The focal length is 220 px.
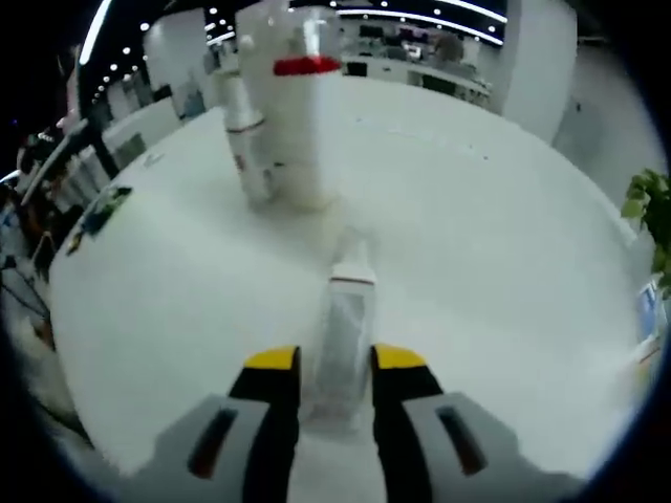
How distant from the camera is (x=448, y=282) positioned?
0.488 feet

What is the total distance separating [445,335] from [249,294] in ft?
0.449

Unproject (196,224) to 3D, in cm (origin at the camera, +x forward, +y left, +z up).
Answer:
(18.6, 13.9, 2.5)

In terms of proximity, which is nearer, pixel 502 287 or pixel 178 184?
pixel 502 287

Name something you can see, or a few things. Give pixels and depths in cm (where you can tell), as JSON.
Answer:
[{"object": "slimmer bottle", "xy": [246, 136], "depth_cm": 13.5}, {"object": "small clear bottle", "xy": [344, 335]}]

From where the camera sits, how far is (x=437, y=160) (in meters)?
0.254

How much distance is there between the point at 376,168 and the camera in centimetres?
23.6

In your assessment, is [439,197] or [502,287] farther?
[439,197]

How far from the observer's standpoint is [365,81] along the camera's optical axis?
628 mm

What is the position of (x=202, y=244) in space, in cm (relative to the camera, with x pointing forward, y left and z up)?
(17.1, 11.9, 0.4)

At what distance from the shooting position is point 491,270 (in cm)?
15.4

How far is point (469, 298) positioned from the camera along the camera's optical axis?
140mm

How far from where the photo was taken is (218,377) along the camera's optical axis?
0.351 ft

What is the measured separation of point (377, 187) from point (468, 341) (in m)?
0.164

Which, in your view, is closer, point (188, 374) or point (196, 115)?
point (188, 374)

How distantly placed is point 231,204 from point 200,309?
11.2 cm

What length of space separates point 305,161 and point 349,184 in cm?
7.6

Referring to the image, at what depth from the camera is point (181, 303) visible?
13.6 centimetres
